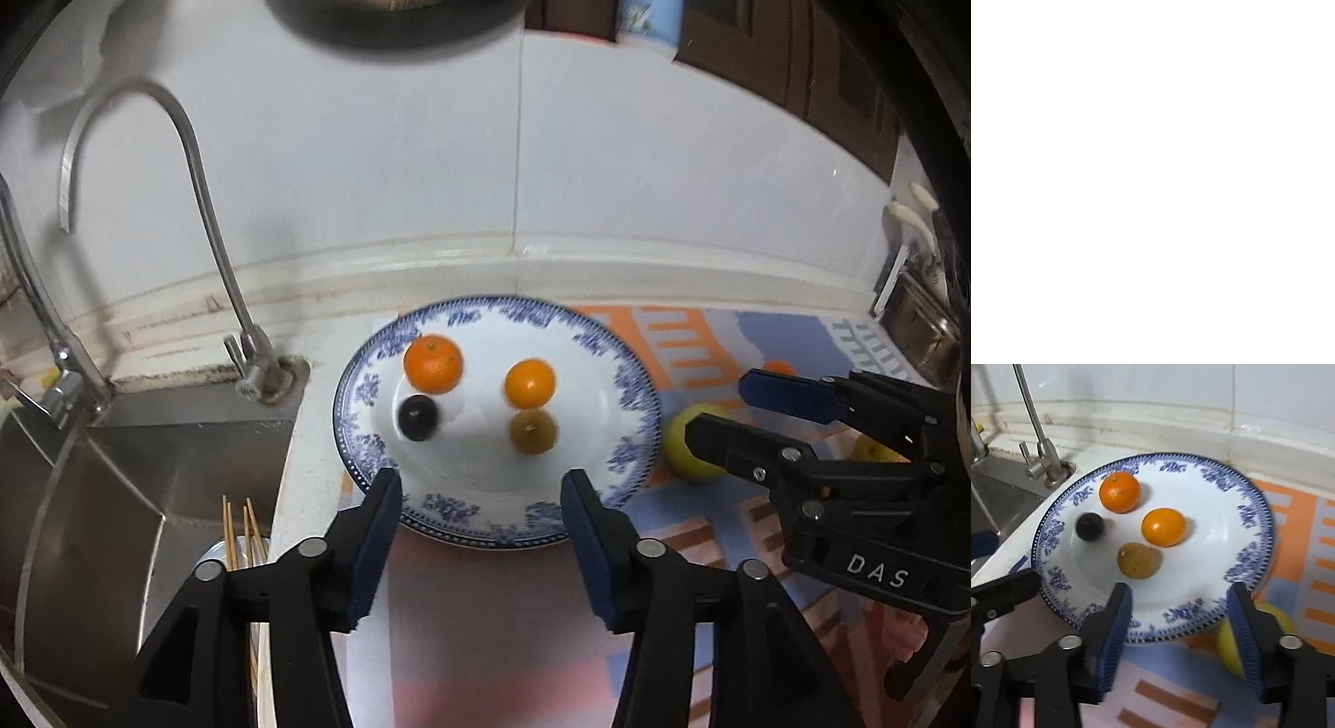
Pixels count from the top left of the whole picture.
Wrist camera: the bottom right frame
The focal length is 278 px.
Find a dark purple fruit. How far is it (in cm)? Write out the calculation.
Pixel: (1090, 526)
Endpoints: (1090, 512), (1090, 542)
Apparent size = 542 - 512 = 30 px
Actual size: about 2.7 cm
Distance = focal length * actual size / apparent size = 278 * 2.7 / 30 = 25.0 cm
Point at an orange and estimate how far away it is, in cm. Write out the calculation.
Pixel: (1162, 527)
Endpoints: (1140, 527), (1188, 527)
Apparent size = 1188 - 1140 = 48 px
Actual size: about 3.9 cm
Distance = focal length * actual size / apparent size = 278 * 3.9 / 48 = 22.6 cm
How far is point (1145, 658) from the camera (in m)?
0.169
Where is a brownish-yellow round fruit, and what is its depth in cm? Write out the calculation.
Pixel: (1137, 560)
Endpoints: (1117, 554), (1158, 568)
Apparent size = sqrt((1158 - 1117)^2 + (568 - 554)^2) = 43 px
Actual size: about 3.4 cm
Distance = focal length * actual size / apparent size = 278 * 3.4 / 43 = 22.0 cm
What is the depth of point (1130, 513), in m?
0.267
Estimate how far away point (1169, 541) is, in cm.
22.4
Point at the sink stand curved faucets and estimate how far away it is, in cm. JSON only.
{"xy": [1023, 384], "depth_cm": 25.8}
